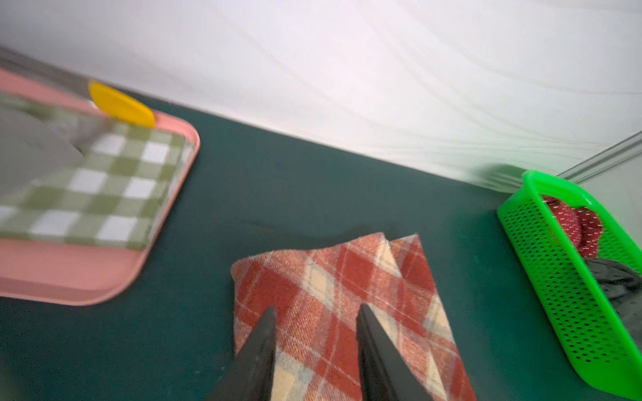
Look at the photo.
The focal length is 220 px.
Operator question: is the green checked cloth @ <99, 202> on the right of the gripper? Write 1 for yes and 0 for no.
0
How much do the fingers need to go left or right to get in line with the pink tray @ <79, 265>?
Left by 211 millimetres
What's the remaining forward stroke to the green checked cloth @ <99, 202>?
Approximately 131 millimetres
